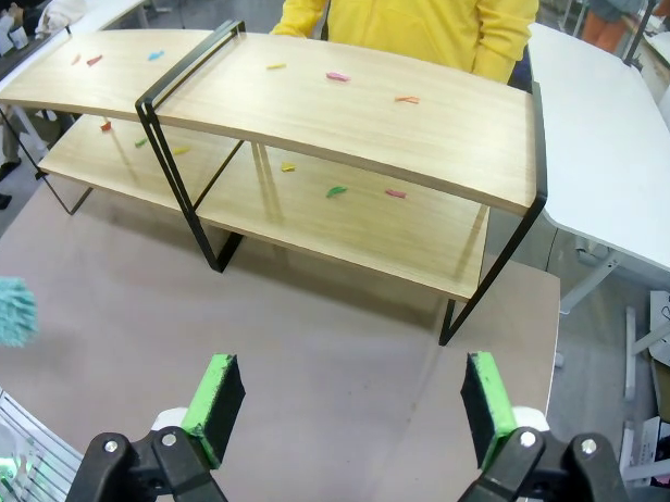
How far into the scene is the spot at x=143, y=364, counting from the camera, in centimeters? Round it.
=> 58
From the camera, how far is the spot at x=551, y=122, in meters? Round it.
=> 0.90
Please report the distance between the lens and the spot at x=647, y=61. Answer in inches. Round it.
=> 50
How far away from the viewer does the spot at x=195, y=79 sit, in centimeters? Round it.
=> 42
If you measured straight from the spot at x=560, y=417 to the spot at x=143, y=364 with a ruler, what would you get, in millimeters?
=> 1357
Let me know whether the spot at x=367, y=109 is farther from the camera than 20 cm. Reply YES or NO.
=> YES
